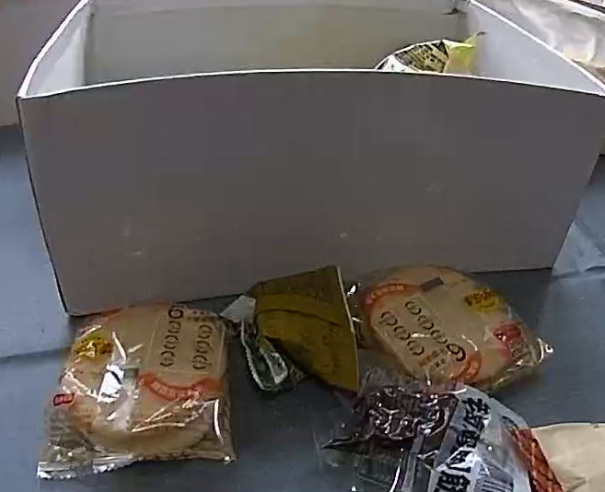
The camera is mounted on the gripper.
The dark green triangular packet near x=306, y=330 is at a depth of 23.5 cm.
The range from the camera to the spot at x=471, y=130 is 25.8 cm.
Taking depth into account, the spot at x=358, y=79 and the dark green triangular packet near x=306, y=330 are 10.8 cm apart.
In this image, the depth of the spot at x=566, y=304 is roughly 30.4 cm.
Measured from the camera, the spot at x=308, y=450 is 22.0 cm away.
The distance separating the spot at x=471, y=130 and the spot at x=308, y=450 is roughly 16.4 cm.
